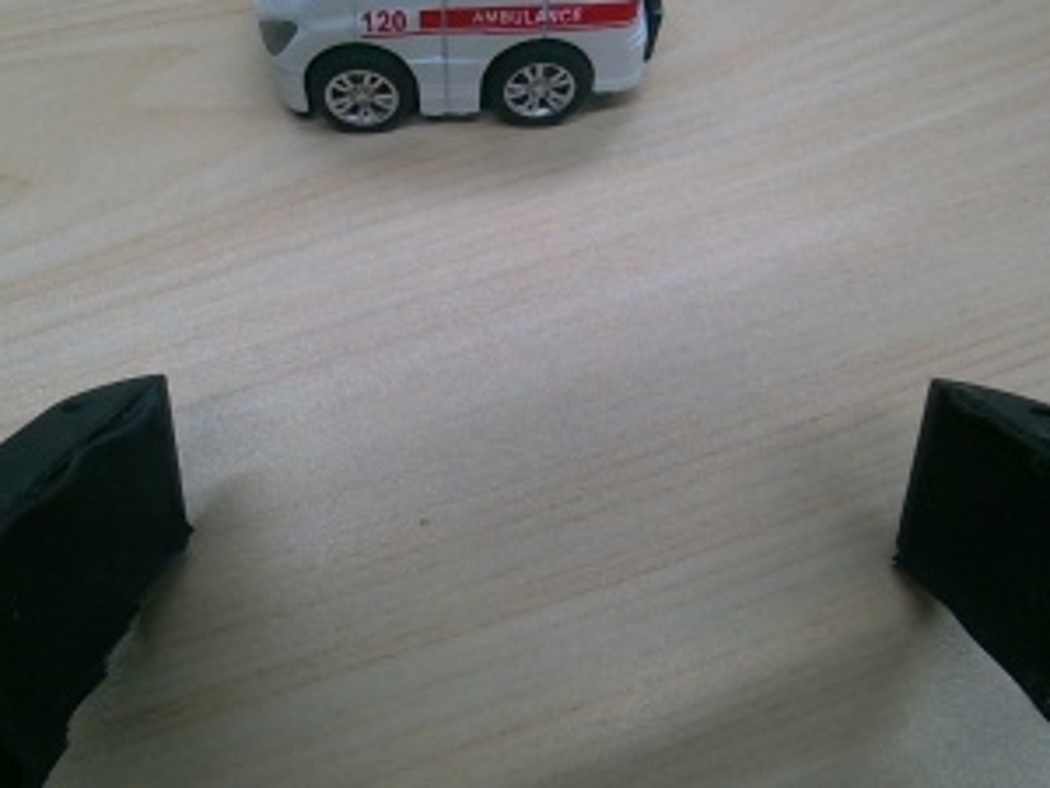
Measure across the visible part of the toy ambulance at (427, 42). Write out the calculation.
Real span ≈ 5.9 cm
Endpoints: (264, 42), (652, 42)
Span in the image = 652 − 264 = 388 px
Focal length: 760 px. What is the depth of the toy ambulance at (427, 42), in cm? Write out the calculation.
Depth = focal length × real span ÷ span in the image = 760 × 5.9 ÷ 388 = 11.6 cm
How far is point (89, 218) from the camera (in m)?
0.120
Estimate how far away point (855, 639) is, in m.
0.091
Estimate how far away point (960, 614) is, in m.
0.078
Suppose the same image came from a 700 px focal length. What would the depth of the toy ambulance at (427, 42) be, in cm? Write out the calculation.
Depth = focal length × real span ÷ span in the image = 700 × 5.9 ÷ 388 = 10.6 cm
